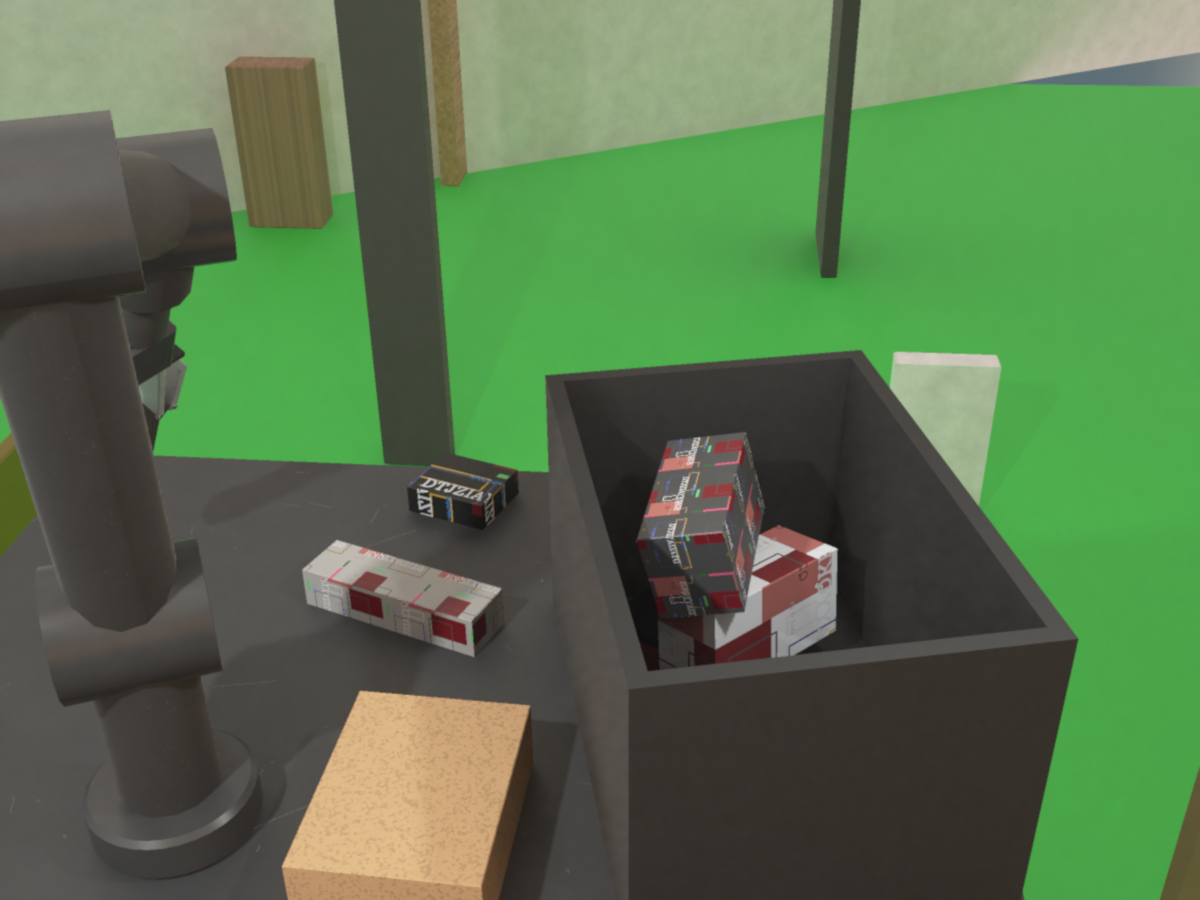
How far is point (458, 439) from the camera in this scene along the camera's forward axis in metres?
2.853

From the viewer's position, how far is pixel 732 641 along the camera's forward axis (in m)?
0.960

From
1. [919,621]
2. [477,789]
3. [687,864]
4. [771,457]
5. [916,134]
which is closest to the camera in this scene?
[687,864]

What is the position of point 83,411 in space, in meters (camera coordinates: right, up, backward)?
(-0.269, 0.020, -0.683)

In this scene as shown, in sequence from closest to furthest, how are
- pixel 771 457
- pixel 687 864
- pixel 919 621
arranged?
1. pixel 687 864
2. pixel 919 621
3. pixel 771 457

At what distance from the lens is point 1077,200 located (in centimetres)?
411.7

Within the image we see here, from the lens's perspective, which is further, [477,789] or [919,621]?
[919,621]

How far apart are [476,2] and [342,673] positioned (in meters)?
3.488

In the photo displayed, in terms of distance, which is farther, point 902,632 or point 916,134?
point 916,134

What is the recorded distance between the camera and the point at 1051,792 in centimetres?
193.2

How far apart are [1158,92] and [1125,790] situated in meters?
4.028

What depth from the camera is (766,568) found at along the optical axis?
994 millimetres

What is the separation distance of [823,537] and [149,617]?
58.3 cm

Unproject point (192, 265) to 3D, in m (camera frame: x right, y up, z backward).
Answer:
(-0.275, 0.124, -0.882)

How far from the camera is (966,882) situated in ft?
2.746

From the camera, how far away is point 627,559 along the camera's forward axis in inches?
44.19

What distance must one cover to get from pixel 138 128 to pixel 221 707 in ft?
10.632

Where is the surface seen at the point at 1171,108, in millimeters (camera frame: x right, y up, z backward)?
(2174, 1299, -4982)

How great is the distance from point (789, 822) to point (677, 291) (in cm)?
282.7

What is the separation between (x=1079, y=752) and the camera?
2003mm

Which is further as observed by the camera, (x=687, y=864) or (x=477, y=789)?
(x=477, y=789)

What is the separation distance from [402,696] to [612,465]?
256mm

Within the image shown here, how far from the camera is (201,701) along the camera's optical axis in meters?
0.875
